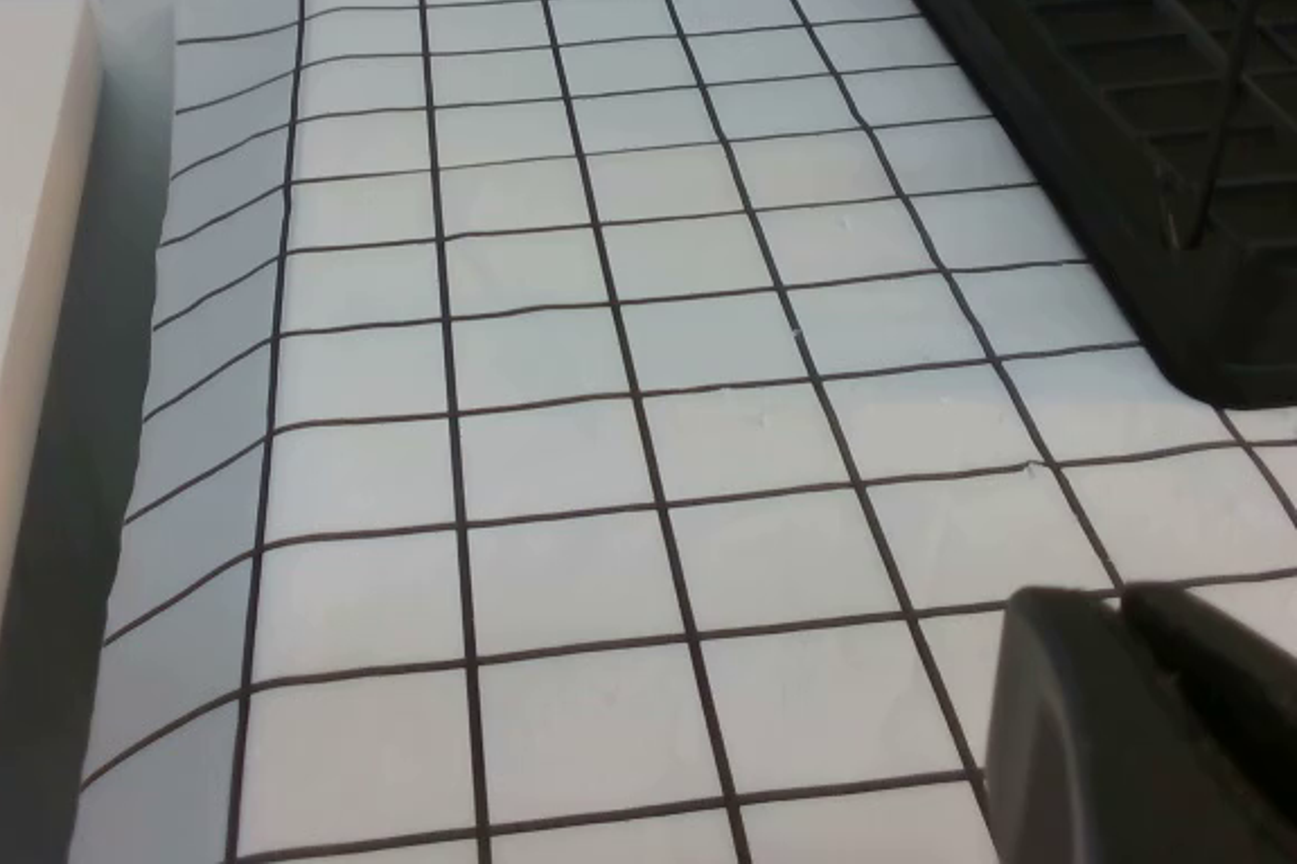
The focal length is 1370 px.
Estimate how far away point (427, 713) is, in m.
0.291
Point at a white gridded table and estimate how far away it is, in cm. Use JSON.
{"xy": [533, 368], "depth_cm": 37.3}
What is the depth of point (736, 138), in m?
0.459
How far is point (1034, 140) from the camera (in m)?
0.440
